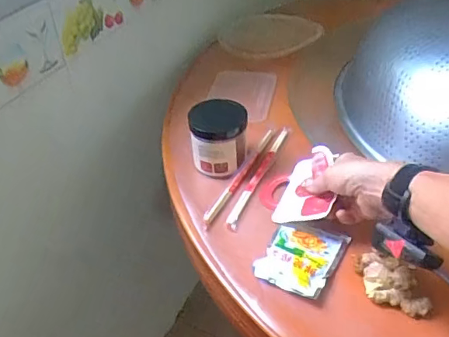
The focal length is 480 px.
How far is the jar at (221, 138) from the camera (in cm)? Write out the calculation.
Edge pixels: (217, 98), (217, 177)
True size ≈ 11.5 cm
Apparent size = 177 - 98 = 79 px
Depth = focal length × true size / apparent size = 480 × 11.5 / 79 = 69.9 cm
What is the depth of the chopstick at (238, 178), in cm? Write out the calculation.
Edge pixels: (274, 131), (203, 223)
True size ≈ 17.1 cm
Apparent size = √((274 - 203)² + (223 - 131)²) = 116 px
Depth = focal length × true size / apparent size = 480 × 17.1 / 116 = 70.8 cm
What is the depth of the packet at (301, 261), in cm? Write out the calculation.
Edge pixels: (272, 237), (337, 267)
True size ≈ 8.8 cm
Apparent size = √((337 - 272)² + (267 - 237)²) = 72 px
Depth = focal length × true size / apparent size = 480 × 8.8 / 72 = 58.7 cm
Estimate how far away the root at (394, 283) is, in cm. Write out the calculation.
Edge pixels: (355, 268), (431, 302)
True size ≈ 9.3 cm
Apparent size = √((431 - 355)² + (302 - 268)²) = 83 px
Depth = focal length × true size / apparent size = 480 × 9.3 / 83 = 53.8 cm
